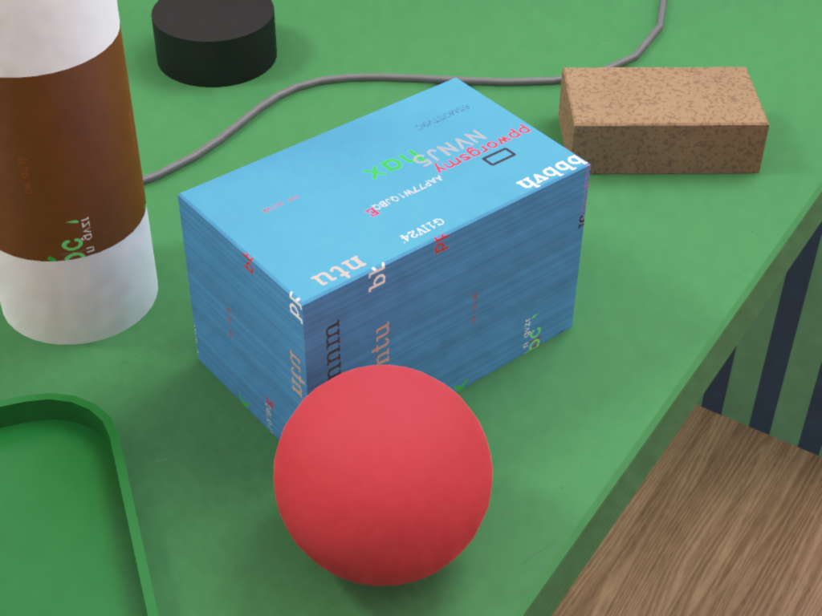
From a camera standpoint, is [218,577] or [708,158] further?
[708,158]

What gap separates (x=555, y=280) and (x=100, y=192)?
0.164 m

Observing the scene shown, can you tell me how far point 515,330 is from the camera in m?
0.492

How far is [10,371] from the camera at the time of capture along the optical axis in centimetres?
49.5

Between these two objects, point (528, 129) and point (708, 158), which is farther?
point (708, 158)

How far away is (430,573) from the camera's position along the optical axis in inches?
15.92

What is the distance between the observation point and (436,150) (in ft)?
1.547

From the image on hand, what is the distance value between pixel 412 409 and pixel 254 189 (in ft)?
0.350

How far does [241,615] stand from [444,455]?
85 mm

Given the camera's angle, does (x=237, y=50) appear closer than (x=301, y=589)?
No

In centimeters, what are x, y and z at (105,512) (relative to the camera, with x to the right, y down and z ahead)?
(-9.9, 6.6, 44.2)

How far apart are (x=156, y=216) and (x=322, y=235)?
15.5 cm

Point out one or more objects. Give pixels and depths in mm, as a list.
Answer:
- ball [383,476]: 381 mm

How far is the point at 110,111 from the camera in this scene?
45.8 cm

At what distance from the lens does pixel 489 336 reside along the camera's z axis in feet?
1.585

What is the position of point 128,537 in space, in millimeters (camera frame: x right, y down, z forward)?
(-90, 73, 434)

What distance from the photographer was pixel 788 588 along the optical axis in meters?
1.233

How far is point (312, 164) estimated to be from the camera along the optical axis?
46.4 cm
